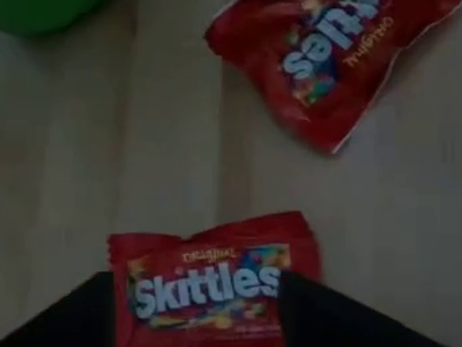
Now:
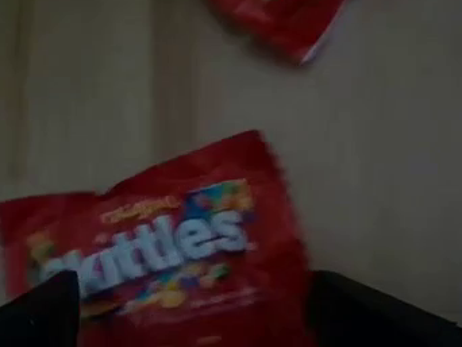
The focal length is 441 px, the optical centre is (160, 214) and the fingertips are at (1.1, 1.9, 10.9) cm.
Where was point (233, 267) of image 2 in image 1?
[270, 308]
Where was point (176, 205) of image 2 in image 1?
[235, 256]
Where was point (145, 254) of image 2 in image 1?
[209, 287]
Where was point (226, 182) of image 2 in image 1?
[274, 245]
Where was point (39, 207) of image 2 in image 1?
[140, 241]
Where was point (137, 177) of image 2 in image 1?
[211, 230]
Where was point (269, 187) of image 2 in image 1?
[305, 253]
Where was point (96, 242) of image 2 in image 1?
[176, 273]
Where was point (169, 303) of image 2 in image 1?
[220, 325]
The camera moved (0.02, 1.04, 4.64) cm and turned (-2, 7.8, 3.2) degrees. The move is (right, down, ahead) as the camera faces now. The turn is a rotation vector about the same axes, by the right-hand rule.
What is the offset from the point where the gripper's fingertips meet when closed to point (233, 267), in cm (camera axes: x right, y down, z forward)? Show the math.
Same point in image 1: (270, 308)
Lens distortion: small
Without the rotation = (270, 308) rotated by (2, -7.8, -3.2) degrees = (212, 285)
Disparity in x = 212 - 233 = -21 px
Pixels from centre = 212 - 160 = 52 px
Depth = (focal length * move right - pixels from centre * move ahead) / disparity = (441 * 0.02 - 52 * 4.64) / (-21) = (8.82 - 241.28) / (-21) = -232.46 / (-21) = 11.1 cm
Right of the camera = (x - centre x) * depth / focal length = (233 - 160) * 11.1 / 441 = 1.8 cm
Down from the camera = (y - centre y) * depth / focal length = (267 - 214) * 11.1 / 441 = 1.3 cm
Offset = (right, down, depth) - fingertips = (1.8, 1.3, 11.1) - (1.1, 1.9, 10.9) = (0.7, -0.6, 0.2) cm
Is that point where the fingertips would close? yes
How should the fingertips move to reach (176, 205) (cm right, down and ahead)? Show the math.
Same point in image 1: (235, 256)
Lens distortion: small
Without the rotation = (235, 256) rotated by (2, -7.8, -3.2) degrees = (176, 238)
Disparity in y = 238 - 205 = 33 px
Pixels from centre = 238 - 214 = 24 px
Depth = (focal length * move down - pixels from centre * move ahead) / disparity = (441 * 1.04 - 24 * 4.64) / 33 = (458.64 - 111.36) / 33 = 347.28 / 33 = 10.5 cm
Right of the camera = (x - centre x) * depth / focal length = (176 - 160) * 10.5 / 441 = 0.4 cm
Down from the camera = (y - centre y) * depth / focal length = (205 - 214) * 10.5 / 441 = -0.2 cm
Offset = (right, down, depth) - fingertips = (0.4, -0.2, 10.5) - (1.1, 1.9, 10.9) = (-0.7, -2.1, -0.4) cm
Is that point where the fingertips would close? no
